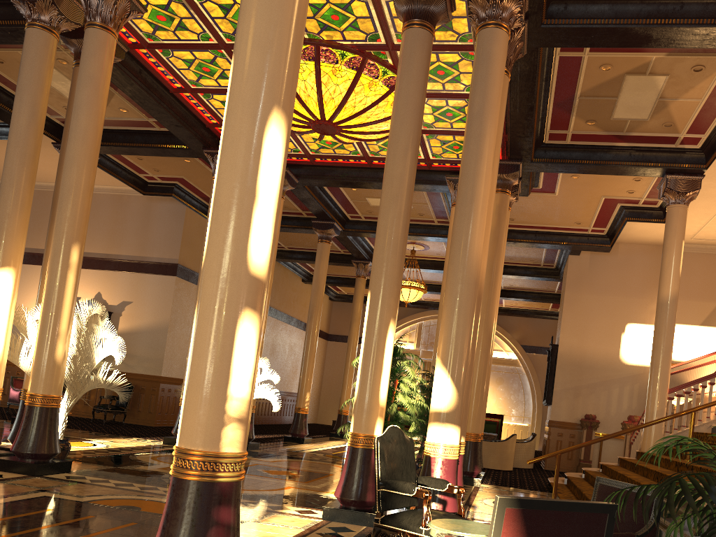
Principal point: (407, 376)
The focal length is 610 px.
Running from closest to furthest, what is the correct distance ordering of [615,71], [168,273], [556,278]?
[615,71]
[168,273]
[556,278]

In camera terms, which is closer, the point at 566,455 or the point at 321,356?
the point at 566,455

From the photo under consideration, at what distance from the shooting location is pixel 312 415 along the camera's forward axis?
28.5 meters

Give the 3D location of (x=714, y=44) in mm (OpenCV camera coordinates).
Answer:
(3582, -3920, 7169)

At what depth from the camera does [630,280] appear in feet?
53.8

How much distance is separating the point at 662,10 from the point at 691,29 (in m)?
0.40

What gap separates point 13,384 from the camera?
49.2 feet

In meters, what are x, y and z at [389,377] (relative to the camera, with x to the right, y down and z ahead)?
(-0.18, 0.00, 6.51)

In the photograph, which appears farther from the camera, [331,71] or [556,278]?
[556,278]

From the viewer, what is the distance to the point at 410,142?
6.52m

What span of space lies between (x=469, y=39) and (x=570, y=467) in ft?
37.2

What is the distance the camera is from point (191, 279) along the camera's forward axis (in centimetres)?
1683

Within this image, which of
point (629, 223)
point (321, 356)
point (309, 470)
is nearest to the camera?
point (309, 470)

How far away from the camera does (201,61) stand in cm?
938

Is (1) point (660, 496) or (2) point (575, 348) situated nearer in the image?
(1) point (660, 496)

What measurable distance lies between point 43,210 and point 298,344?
10792 millimetres

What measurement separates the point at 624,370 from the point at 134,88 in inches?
509

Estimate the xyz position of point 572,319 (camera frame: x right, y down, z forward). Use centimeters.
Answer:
(452, -155, 1658)

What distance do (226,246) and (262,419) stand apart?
20362 millimetres

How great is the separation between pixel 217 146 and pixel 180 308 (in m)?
5.49

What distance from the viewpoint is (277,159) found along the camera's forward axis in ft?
10.3

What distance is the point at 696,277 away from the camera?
52.1 ft

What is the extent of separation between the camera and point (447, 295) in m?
6.36
